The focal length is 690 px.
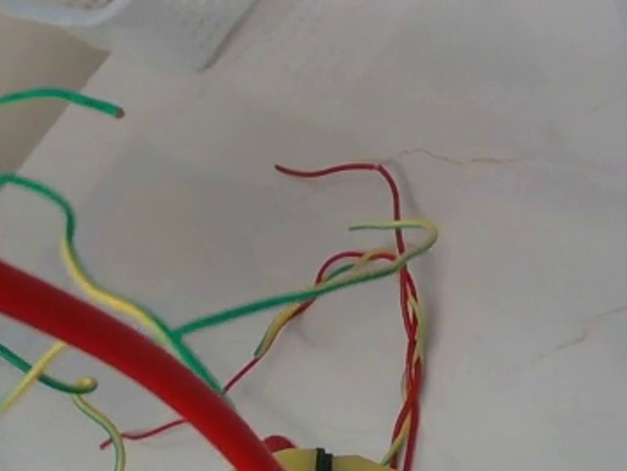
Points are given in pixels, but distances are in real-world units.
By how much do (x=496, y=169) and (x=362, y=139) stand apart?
9.7cm

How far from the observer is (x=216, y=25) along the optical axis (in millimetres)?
559

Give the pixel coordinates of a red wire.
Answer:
(21, 289)

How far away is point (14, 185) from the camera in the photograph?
0.651m

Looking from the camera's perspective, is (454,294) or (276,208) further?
(276,208)

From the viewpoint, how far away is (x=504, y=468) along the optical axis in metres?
0.288

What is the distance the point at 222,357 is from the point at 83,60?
19.11 inches

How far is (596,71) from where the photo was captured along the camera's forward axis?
366 millimetres

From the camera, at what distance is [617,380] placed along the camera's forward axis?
0.282 metres

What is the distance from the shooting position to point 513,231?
1.128 feet

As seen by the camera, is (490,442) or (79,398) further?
(79,398)

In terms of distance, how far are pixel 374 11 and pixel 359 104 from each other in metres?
0.088

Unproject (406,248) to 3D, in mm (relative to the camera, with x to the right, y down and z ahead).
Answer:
(50, 7, 373)

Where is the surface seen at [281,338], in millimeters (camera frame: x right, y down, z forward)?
(-18, 57, 386)

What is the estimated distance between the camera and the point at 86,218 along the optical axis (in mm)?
555

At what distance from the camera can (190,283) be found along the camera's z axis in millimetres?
449

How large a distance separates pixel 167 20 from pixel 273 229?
0.193m

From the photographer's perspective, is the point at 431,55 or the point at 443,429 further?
the point at 431,55
